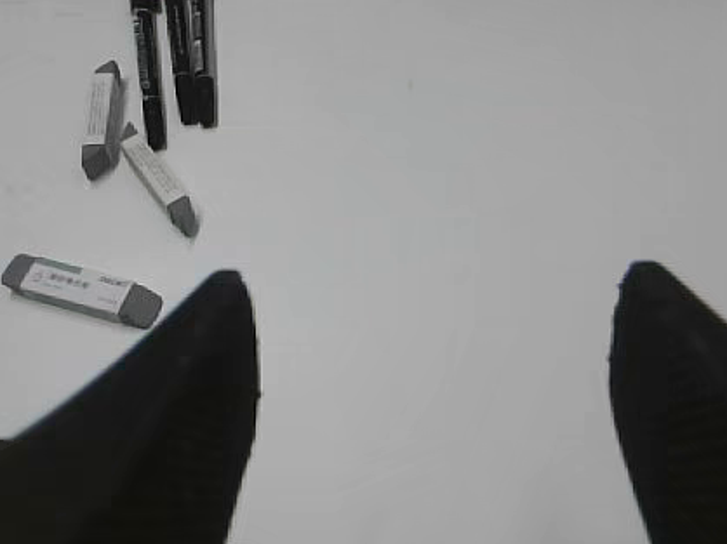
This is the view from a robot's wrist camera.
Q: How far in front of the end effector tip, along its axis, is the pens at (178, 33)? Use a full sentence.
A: The along-axis distance from the fingertips to the pens at (178, 33) works out to 33.2 cm.
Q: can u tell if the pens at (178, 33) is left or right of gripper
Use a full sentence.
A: For alignment with the pens at (178, 33), the direction of travel is left.
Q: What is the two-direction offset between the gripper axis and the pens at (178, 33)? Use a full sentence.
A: The sideways and vertical offset from the gripper's axis to the pens at (178, 33) is 12.9 cm left and 5.1 cm down.
